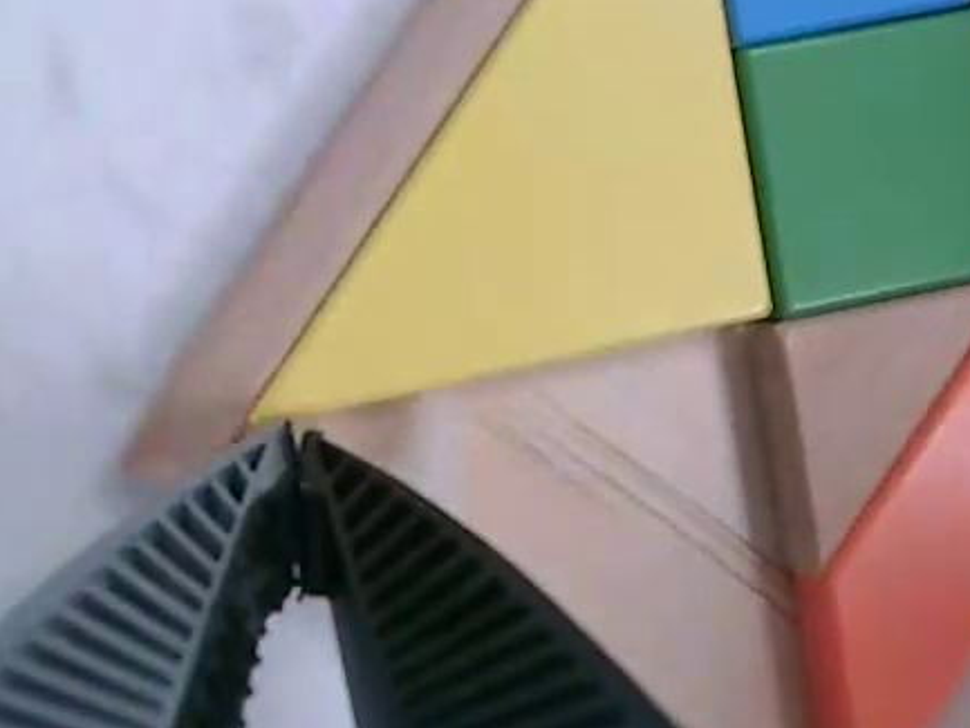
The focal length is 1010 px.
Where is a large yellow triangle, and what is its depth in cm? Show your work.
Pixel: (574, 216)
Endpoints: (465, 99), (766, 301)
Size in the image = √((766 − 465)² + (301 − 99)²) = 362 px
Real size ≈ 4.7 cm
Depth = focal length × real size ÷ size in the image = 1010 × 4.7 ÷ 362 = 13.1 cm
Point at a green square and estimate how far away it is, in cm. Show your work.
Pixel: (883, 171)
Endpoints: (861, 30), (903, 291)
Size in the image = √((903 − 861)² + (291 − 30)²) = 264 px
Real size ≈ 3.4 cm
Depth = focal length × real size ÷ size in the image = 1010 × 3.4 ÷ 264 = 13.0 cm
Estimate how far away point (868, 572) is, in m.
0.13
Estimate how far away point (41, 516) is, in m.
0.13
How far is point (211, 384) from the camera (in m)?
0.13
